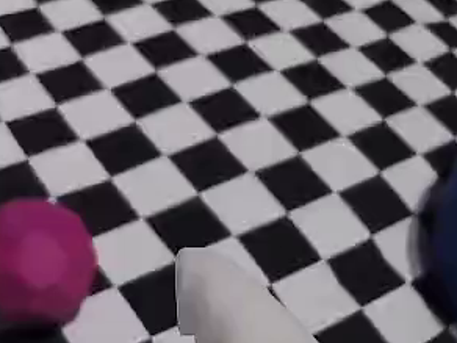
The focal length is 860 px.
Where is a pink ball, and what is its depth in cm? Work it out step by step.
Location: (33, 262)
Endpoints: (32, 201), (32, 323)
Span in pixels = 323 - 201 = 122 px
Physical span: about 3.2 cm
Distance from the camera = focal length * physical span / span in pixels = 860 * 3.2 / 122 = 22.6 cm
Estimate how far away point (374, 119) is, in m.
0.297
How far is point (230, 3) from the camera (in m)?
0.349
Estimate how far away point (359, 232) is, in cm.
25.7
